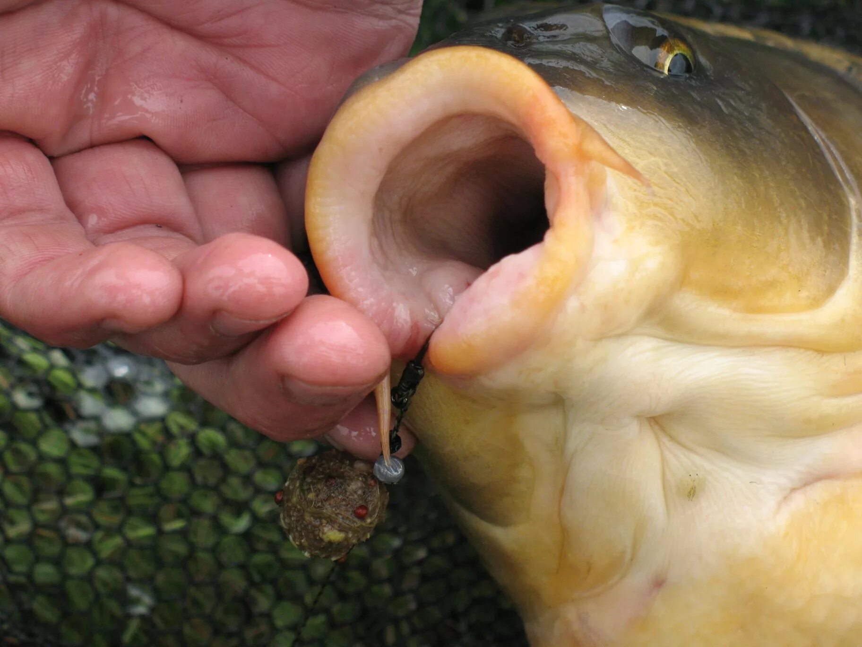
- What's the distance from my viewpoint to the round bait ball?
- around 23.4 centimeters
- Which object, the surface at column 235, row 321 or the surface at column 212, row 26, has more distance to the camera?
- the surface at column 212, row 26
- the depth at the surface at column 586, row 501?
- around 22.0 centimeters
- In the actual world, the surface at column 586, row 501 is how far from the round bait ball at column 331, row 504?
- around 4.4 centimeters
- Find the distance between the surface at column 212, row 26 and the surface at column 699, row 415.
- around 12.4 centimeters
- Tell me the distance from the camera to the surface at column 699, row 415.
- around 21.7 centimeters
